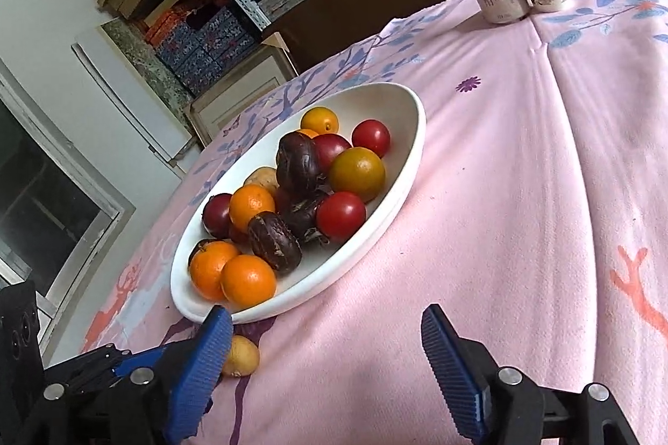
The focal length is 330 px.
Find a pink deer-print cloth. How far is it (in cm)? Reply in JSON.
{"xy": [578, 216], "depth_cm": 12.4}
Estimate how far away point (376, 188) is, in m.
0.210
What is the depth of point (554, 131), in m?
0.165
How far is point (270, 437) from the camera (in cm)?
14.7
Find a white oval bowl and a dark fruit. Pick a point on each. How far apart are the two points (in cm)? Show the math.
White oval bowl: at (386, 102), depth: about 26.7 cm
Dark fruit: at (273, 243), depth: about 20.2 cm
Offset in the image plane: about 14.3 cm
Depth offset = 26.7 - 20.2 = 6.5 cm
Straight-line distance = sqrt(offset in the image plane^2 + depth offset^2) = sqrt(14.3^2 + 6.5^2) = 15.7 cm
